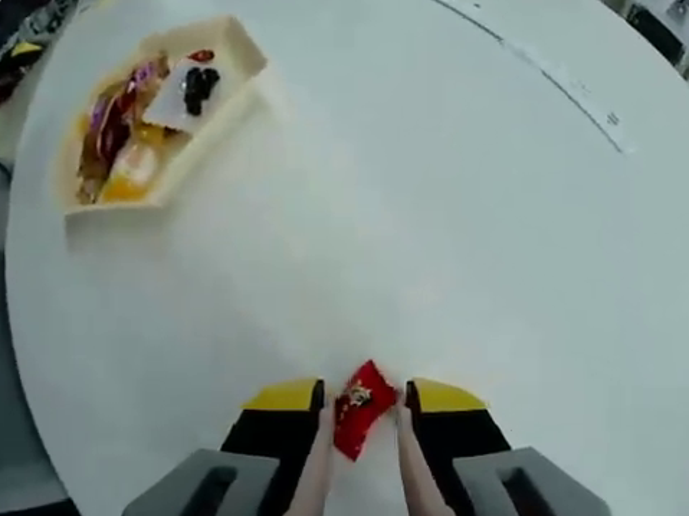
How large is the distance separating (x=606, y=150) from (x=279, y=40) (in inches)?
12.21

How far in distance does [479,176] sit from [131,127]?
0.24m

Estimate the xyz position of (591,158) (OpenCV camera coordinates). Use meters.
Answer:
(0.198, -0.080, 0.176)

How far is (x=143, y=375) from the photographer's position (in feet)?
0.47

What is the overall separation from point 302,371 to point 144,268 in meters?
0.12

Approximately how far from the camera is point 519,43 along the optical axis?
22.2 centimetres

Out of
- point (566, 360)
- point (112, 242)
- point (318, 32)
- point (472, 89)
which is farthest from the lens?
point (318, 32)

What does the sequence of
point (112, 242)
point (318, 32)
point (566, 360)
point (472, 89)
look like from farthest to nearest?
point (318, 32)
point (472, 89)
point (112, 242)
point (566, 360)

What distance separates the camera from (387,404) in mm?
128

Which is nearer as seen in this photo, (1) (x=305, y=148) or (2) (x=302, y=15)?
(1) (x=305, y=148)

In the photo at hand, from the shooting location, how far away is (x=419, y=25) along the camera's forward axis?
0.23 m

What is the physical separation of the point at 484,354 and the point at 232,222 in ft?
0.52

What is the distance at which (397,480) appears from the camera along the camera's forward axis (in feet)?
0.41

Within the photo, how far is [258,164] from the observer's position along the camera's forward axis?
0.18 meters

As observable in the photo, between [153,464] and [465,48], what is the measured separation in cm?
40.2

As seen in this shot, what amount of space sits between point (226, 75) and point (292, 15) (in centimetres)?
12.0

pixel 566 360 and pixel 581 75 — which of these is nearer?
pixel 566 360

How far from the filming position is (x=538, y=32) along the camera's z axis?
0.771 ft

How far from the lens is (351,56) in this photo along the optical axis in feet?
0.69

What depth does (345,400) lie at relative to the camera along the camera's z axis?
127 millimetres

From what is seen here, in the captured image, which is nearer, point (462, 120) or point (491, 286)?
point (491, 286)

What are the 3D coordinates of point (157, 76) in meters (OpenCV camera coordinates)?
(-0.145, -0.134, 0.169)

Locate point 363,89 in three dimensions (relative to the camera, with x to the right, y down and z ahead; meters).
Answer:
(0.012, -0.122, 0.198)
